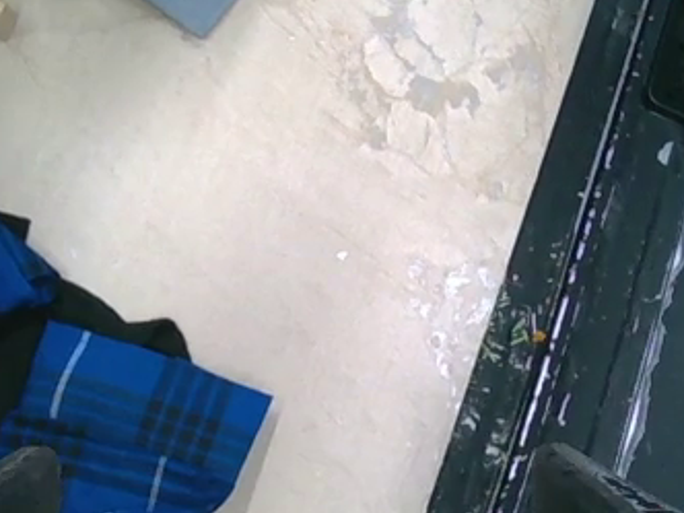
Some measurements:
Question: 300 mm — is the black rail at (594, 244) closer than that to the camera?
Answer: No.

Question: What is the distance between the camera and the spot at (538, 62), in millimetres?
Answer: Around 547 mm.

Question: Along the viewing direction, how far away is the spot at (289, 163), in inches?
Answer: Around 19.3 in.

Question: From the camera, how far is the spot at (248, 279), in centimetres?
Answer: Around 46.3 cm.

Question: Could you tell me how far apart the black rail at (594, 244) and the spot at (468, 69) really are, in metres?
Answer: Around 0.140 m.

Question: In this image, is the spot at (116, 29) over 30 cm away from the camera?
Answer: Yes.

